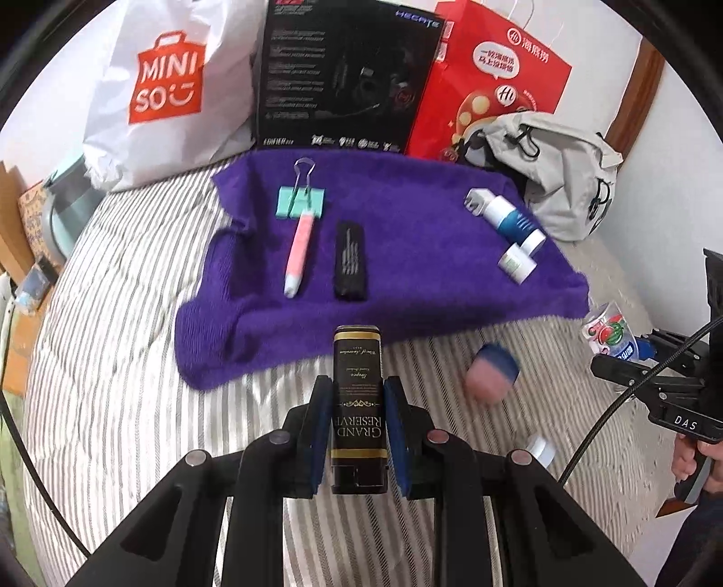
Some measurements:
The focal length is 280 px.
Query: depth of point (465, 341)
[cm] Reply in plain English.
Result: The camera is separated from point (465, 341) by 20.3 cm.
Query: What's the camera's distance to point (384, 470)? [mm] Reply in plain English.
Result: The estimated depth of point (384, 470) from the camera is 101 mm.
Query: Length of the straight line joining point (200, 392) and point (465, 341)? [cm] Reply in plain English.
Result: The direct distance between point (200, 392) and point (465, 341) works out to 19.1 cm.
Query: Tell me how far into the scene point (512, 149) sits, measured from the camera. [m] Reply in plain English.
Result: The range from the camera to point (512, 149) is 0.275 m.
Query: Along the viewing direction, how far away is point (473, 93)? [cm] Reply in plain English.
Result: Measured from the camera, point (473, 93) is 25.5 cm away.
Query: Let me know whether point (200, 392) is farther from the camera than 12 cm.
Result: yep
